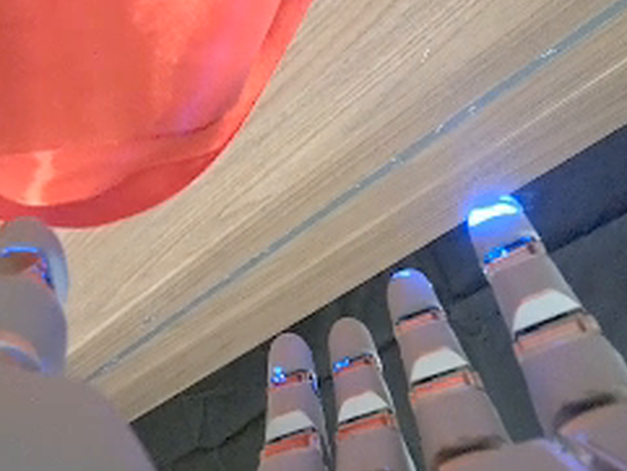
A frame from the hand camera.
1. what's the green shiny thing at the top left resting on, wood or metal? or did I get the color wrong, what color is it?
Red
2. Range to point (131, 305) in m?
about 0.45 m
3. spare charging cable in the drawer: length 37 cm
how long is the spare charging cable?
37 cm
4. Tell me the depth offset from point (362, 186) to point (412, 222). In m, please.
about 0.15 m
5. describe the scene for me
A pale robot hand reaches into view from the bottom, with blue light glowing on some of its fingers. Past the thumb, a shiny red item sits at the top left over a light wood-grain surface. A dark surface shows beyond the wood's edge.
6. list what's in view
A robot hand's fingers and thumb, a shiny red item, a light wood-grain surface with a thin strip along it, and a dark surface beyond its edge.
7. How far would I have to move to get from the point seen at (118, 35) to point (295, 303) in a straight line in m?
about 0.52 m
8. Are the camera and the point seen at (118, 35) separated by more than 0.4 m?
no
